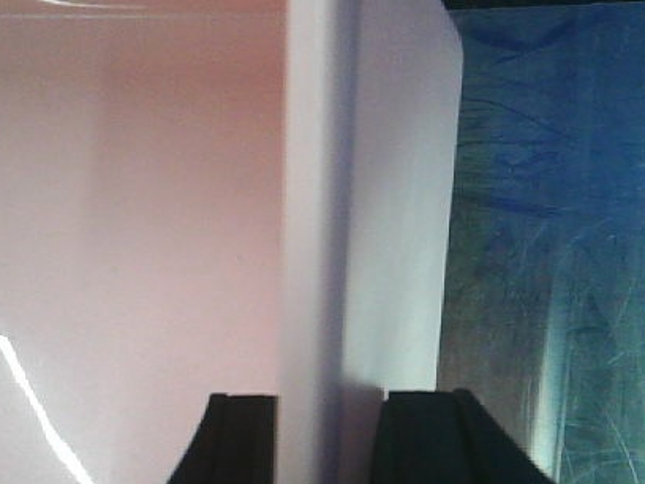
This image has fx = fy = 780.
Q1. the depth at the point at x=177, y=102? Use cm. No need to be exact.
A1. Around 20 cm

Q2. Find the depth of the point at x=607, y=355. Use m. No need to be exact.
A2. Around 0.28 m

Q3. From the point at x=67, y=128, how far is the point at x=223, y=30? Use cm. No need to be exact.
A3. Around 5 cm

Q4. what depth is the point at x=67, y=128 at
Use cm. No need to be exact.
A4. Around 20 cm

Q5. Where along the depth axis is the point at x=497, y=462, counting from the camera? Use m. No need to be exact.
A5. Around 0.09 m

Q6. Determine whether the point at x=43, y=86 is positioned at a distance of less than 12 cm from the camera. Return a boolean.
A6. False

